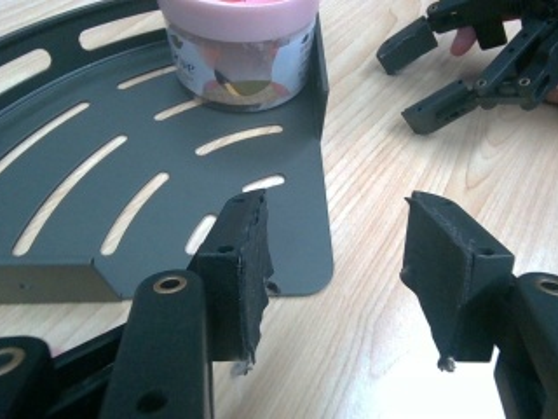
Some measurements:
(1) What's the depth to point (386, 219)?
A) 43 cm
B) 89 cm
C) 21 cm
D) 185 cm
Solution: C
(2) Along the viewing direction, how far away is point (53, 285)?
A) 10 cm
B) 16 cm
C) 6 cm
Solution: B
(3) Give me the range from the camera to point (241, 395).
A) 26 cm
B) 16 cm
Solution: B
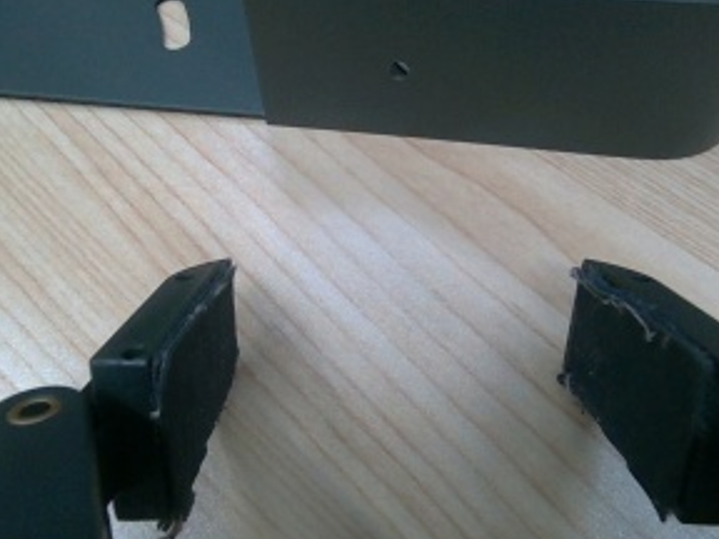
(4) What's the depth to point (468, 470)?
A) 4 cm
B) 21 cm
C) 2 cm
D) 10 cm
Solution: D
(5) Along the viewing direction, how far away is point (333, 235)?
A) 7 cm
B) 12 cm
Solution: B
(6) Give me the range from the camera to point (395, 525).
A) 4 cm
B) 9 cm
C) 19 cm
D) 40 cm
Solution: B
